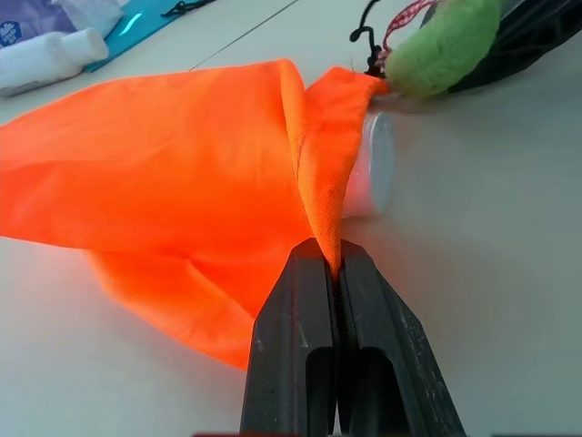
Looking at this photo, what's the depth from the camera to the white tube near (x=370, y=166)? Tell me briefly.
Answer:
Depth: 111 millimeters.
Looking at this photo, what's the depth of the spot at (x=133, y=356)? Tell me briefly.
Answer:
Depth: 128 millimeters.
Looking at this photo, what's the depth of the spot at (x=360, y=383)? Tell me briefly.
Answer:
Depth: 64 millimeters.
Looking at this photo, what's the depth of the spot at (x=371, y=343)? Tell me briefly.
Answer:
Depth: 61 millimeters.
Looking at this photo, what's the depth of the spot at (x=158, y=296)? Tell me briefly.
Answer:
Depth: 131 millimeters.
